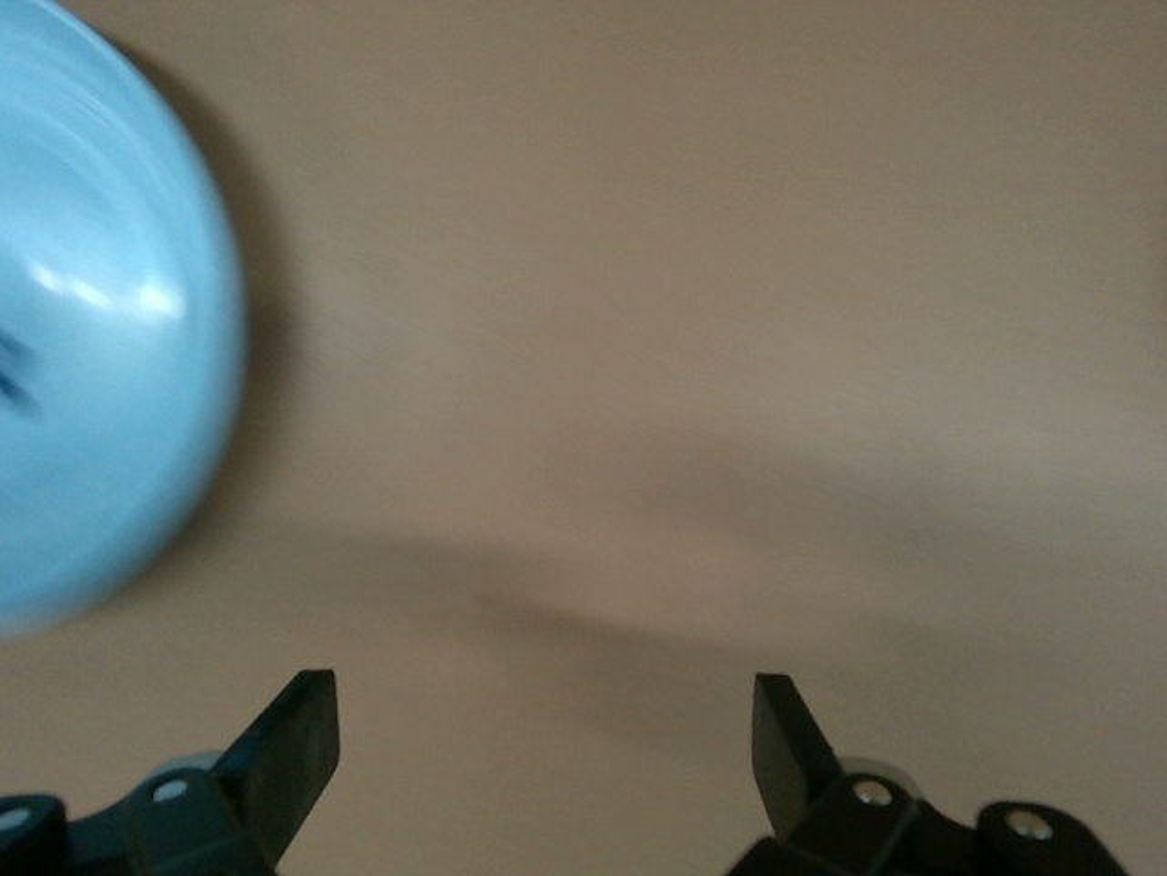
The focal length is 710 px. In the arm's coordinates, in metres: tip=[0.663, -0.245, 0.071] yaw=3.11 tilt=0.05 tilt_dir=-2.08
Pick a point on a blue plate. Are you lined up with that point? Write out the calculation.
Blue plate: pixel (93, 329)
Spot straight below the gripper: (554, 619)
Error right in the picture ≈ -0.143 m
Error up in the picture ≈ 0.100 m
Picture right, in the arm's axes = (cos(yaw), sin(yaw)) = (cos(3.11), sin(3.11)) = (-1.000, 0.032)
Picture up, in the arm's axes = (-sin(yaw), cos(yaw)) = (-0.032, -1.000)
Move = error right * picture right + error up * picture up = -0.143 * (-1.000, 0.032) + 0.100 * (-0.032, -1.000) = (0.140, -0.105) m
Goal = tip + move = (0.663, -0.245) + (0.140, -0.105) = (0.803, -0.350) m
Distance to move = sqrt(0.140^2 + (-0.105)^2) = 0.175 m
Lined up (within 0.02 m)? 0.175 >= 0.02, so no
